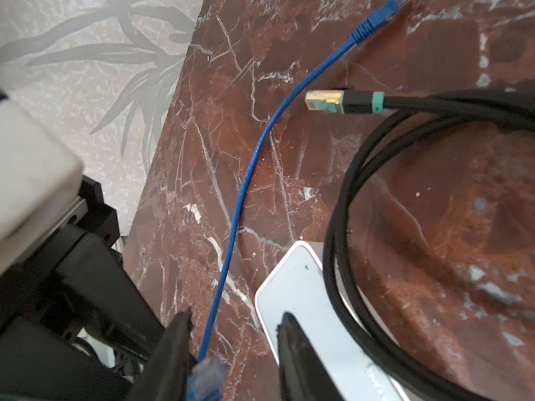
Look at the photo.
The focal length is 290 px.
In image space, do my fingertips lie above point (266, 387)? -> yes
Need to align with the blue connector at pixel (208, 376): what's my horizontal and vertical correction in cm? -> left: 0.6 centimeters / down: 1.5 centimeters
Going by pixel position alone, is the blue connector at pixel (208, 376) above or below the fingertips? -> below
